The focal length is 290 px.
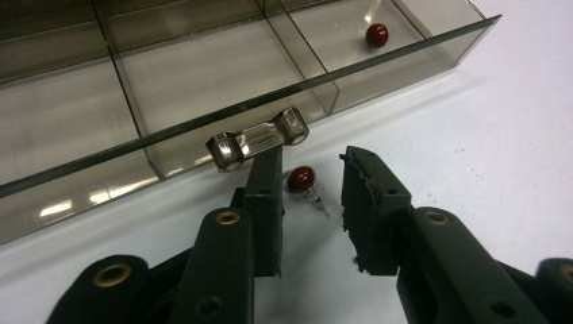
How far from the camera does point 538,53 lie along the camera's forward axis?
0.162 m

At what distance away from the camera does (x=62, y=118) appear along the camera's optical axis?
11.8 cm

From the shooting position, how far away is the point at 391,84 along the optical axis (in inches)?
5.11

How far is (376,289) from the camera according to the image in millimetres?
103

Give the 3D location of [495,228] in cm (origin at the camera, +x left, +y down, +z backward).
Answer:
(-8.3, 2.7, -11.6)

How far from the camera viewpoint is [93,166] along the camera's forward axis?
0.270ft

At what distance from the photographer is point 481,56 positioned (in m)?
0.157

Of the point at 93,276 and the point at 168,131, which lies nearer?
the point at 93,276

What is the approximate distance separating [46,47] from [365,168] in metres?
0.147

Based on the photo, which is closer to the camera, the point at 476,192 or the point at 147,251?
the point at 147,251

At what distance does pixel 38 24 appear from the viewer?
13.1 cm

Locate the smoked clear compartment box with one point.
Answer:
(203, 74)

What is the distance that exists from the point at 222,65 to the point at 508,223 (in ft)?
0.458

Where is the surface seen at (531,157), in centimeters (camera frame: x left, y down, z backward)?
(-11.1, -0.2, -13.2)

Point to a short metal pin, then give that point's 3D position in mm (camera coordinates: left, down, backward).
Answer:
(302, 180), at (-6, 7, -111)

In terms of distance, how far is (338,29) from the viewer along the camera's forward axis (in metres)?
0.154

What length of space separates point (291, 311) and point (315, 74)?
0.098m

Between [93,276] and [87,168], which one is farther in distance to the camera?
[87,168]

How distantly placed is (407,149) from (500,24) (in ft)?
0.366
